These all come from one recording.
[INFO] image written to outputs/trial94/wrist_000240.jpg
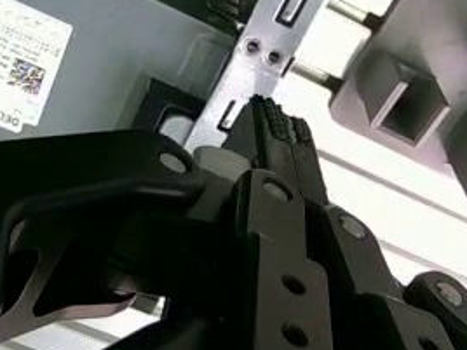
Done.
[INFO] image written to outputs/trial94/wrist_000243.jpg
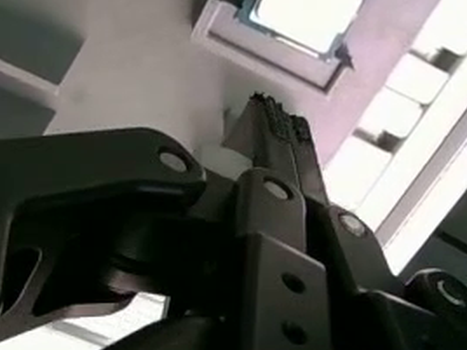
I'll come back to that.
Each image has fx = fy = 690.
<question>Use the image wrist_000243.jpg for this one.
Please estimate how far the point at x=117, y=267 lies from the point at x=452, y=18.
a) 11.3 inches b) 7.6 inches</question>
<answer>b) 7.6 inches</answer>
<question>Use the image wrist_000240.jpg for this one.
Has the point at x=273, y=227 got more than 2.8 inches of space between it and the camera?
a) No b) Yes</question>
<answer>b) Yes</answer>
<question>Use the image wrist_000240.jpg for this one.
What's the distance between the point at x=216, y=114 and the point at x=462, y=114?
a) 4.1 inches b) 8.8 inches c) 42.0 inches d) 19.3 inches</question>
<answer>b) 8.8 inches</answer>
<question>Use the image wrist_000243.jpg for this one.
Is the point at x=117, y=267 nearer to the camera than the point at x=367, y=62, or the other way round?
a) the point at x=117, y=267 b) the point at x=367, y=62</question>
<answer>a) the point at x=117, y=267</answer>
